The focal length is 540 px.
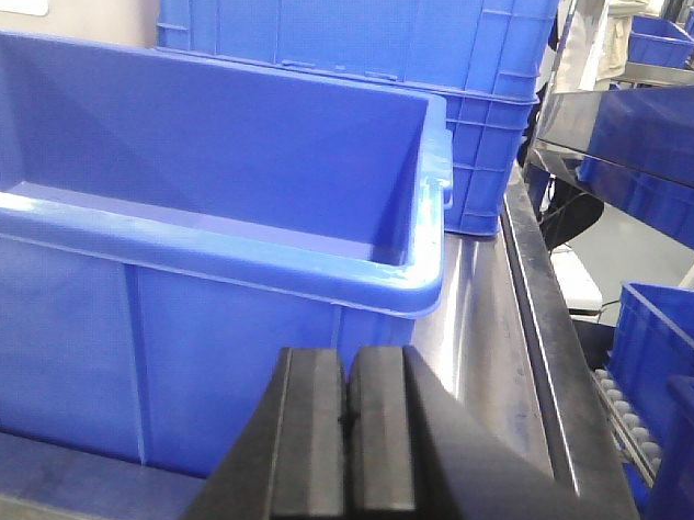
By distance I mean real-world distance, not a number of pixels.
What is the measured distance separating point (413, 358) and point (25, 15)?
65.2 centimetres

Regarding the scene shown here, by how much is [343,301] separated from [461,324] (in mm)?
291

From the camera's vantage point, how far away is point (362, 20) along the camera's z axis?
0.551 meters

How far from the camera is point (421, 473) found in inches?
3.23

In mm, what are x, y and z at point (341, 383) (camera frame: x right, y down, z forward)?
(-1, 23, 100)

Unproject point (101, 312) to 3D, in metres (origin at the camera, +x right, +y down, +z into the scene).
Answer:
(-0.122, 0.026, 0.271)

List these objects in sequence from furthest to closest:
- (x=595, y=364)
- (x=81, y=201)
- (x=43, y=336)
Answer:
(x=595, y=364), (x=81, y=201), (x=43, y=336)

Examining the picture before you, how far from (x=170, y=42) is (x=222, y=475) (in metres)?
0.597

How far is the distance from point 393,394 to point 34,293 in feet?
0.783

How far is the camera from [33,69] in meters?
0.560

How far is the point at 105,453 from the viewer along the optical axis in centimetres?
32.2

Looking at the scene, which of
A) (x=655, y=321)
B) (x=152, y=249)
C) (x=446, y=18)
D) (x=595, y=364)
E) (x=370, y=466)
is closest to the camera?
(x=370, y=466)

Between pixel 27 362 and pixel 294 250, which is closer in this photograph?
pixel 294 250

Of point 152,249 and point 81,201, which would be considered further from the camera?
point 81,201

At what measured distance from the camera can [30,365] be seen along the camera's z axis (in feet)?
0.978

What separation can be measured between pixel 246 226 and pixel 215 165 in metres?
0.074

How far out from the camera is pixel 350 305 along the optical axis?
0.231 meters

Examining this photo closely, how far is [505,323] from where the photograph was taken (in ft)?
1.662

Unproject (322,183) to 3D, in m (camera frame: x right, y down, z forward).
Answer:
(-0.026, -0.081, 0.569)

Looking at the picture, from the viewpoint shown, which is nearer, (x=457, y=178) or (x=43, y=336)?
(x=43, y=336)

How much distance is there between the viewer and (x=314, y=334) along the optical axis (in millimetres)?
253

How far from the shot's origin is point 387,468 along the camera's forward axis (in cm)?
8.3

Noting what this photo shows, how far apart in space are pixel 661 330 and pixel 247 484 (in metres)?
0.908
